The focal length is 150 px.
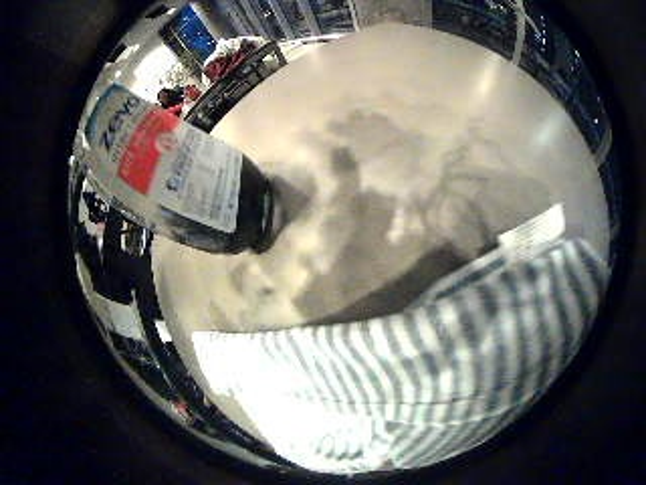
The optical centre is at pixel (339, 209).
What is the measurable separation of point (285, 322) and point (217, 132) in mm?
320

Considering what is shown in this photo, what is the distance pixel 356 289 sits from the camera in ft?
0.288

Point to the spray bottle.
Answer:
[192,178]

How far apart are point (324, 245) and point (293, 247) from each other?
0.025 meters

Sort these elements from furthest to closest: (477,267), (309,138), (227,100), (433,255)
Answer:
(227,100), (309,138), (433,255), (477,267)

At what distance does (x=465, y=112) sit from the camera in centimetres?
11.9

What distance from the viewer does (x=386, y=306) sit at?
0.261 ft

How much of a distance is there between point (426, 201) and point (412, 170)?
0.085 feet

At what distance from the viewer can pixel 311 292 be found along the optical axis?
0.095m

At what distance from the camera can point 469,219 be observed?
0.086 m

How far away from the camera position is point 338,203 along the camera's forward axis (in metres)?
0.114

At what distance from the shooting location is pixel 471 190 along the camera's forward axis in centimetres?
9.3

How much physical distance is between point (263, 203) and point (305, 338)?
9.6cm

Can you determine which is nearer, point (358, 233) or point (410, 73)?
point (358, 233)

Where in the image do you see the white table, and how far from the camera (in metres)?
(435,142), 0.114 metres

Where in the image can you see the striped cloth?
[414, 360]

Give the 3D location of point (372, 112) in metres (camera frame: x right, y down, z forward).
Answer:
(0.029, -0.092, 0.141)

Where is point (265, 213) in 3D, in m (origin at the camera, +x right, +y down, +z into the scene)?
(-0.056, 0.008, 0.102)

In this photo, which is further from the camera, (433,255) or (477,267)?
(433,255)

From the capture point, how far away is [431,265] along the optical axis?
8.2cm
